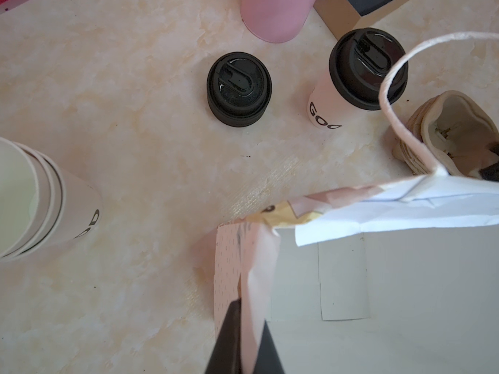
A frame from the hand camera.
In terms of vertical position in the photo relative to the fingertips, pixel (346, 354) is further down.
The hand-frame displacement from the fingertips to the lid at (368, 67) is 0.134 m to the right, 0.063 m up and 0.213 m forward.
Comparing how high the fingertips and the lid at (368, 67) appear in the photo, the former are lower.
